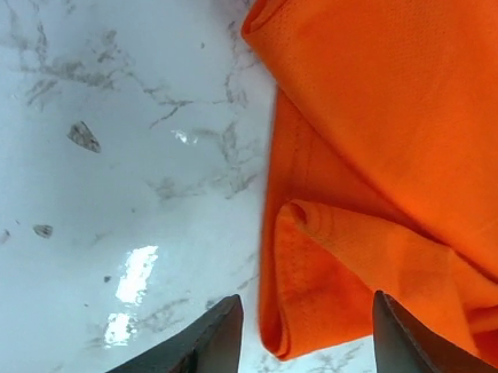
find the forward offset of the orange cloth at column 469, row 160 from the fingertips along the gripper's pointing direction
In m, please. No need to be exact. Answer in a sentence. Projected onto the approach axis, the distance from the fingertips to the orange cloth at column 469, row 160 comes to 0.08 m.
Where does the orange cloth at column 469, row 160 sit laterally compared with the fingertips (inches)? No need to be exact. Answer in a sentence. Lining my fingers up with the orange cloth at column 469, row 160 takes a sideways move of 3 in right.
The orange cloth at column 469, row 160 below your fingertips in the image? No.
